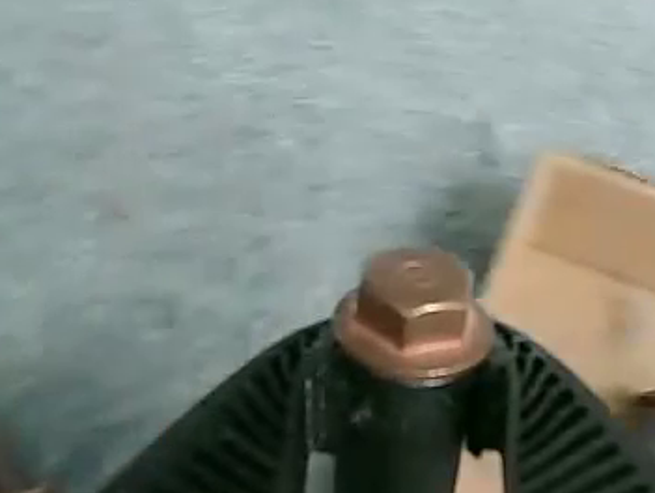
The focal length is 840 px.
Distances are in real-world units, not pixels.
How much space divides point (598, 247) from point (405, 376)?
6.93 inches

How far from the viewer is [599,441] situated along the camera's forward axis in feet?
0.314

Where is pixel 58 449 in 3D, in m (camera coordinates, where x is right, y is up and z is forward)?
(-0.065, -0.049, 0.224)

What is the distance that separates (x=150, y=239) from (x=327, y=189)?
6.1 centimetres

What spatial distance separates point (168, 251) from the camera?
0.883 feet

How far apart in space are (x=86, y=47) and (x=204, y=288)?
12.7 cm

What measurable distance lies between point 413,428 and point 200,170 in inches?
7.80

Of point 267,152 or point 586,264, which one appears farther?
point 267,152

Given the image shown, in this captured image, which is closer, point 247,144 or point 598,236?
point 598,236

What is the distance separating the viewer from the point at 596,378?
25.0 cm

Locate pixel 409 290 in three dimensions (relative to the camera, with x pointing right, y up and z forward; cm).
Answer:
(1.1, -0.6, 11.2)

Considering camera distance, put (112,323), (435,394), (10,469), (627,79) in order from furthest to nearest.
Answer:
(627,79), (112,323), (10,469), (435,394)

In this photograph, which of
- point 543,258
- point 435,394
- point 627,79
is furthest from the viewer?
point 627,79

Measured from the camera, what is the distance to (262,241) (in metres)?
0.276

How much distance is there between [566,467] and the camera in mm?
93

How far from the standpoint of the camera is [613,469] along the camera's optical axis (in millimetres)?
92

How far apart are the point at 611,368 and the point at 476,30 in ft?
0.613

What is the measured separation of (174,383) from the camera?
0.781 ft

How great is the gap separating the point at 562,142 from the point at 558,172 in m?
0.082

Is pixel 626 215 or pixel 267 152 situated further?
pixel 267 152

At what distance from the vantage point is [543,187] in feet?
0.841

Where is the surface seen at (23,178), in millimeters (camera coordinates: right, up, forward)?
(-95, 22, 283)

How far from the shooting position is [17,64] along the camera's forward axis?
32.2 centimetres
